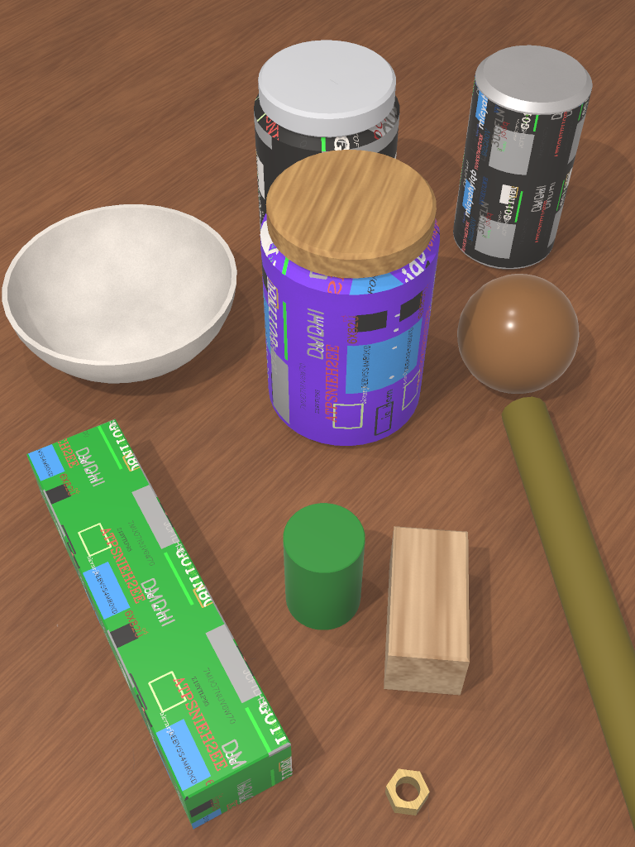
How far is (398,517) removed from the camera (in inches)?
20.35

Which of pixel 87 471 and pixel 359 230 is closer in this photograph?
pixel 359 230

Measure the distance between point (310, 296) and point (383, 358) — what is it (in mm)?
55

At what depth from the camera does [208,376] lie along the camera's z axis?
1.895 ft

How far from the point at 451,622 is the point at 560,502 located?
0.314 ft

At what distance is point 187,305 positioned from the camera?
606 mm

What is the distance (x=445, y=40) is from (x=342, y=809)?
62.0cm

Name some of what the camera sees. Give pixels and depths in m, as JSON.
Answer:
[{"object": "nut", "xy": [410, 779], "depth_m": 0.426}, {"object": "jar", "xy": [347, 294], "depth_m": 0.450}]

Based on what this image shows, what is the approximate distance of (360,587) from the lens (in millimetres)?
468

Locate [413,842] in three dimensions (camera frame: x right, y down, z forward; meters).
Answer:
(0.040, 0.176, 0.415)

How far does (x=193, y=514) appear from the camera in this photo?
518mm

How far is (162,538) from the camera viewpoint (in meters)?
0.463

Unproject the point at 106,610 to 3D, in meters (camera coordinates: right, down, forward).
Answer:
(-0.094, 0.083, 0.440)

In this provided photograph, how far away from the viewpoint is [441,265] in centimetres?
63.8

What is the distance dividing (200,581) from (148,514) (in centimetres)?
4.5

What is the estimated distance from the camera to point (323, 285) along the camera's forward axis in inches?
17.77

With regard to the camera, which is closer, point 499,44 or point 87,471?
point 87,471
